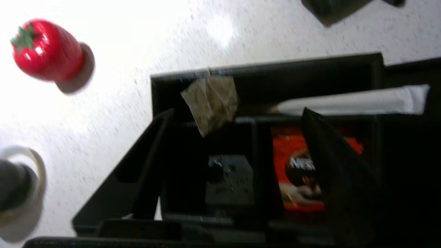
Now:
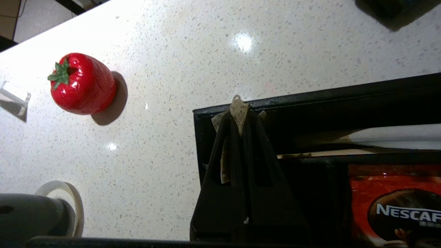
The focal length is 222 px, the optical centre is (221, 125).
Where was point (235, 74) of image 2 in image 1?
[196, 53]
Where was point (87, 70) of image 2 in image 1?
[53, 38]
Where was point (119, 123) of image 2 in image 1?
[85, 92]
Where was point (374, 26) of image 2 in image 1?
[313, 21]
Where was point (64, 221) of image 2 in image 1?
[25, 184]
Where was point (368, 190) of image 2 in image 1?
[285, 148]
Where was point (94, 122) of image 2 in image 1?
[59, 89]
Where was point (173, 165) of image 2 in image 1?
[135, 132]
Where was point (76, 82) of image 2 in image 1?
[41, 48]
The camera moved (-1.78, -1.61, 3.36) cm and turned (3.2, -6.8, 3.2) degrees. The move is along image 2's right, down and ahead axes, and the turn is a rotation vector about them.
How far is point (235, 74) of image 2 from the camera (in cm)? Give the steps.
Match in image 1: (196, 53)
Lens distortion: small
With the camera's turn undone = (196, 53) rotated by (-3.2, 6.8, -3.2) degrees = (219, 68)
Disparity in x = 219 - 235 = -16 px
Pixels from centre = 219 - 221 = -2 px
Depth = (focal length × move right - pixels from centre × move ahead) / disparity = (222 × (-1.78) - (-2) × 3.36) / (-16) = (-395.16 - (-6.72)) / (-16) = -388.44 / (-16) = 24.3 cm
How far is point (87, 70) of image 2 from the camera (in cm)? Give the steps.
Match in image 1: (53, 38)
Lens distortion: small
With the camera's turn undone = (53, 38) rotated by (-3.2, 6.8, -3.2) degrees = (90, 66)
Disparity in y = 66 - 70 = -4 px, too small to triangulate
Depth by eye ≈ 26.8 cm
